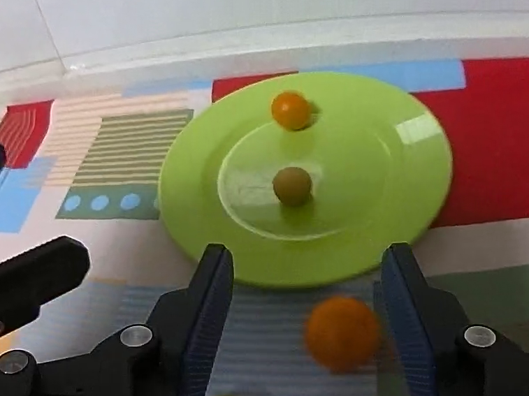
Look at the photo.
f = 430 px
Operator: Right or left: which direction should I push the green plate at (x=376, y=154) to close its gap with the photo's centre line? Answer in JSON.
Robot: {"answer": "left"}
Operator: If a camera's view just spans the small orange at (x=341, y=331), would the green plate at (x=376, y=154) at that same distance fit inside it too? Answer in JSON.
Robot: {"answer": "no"}
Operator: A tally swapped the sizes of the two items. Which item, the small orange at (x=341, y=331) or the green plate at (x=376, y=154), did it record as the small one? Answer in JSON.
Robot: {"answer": "the green plate"}
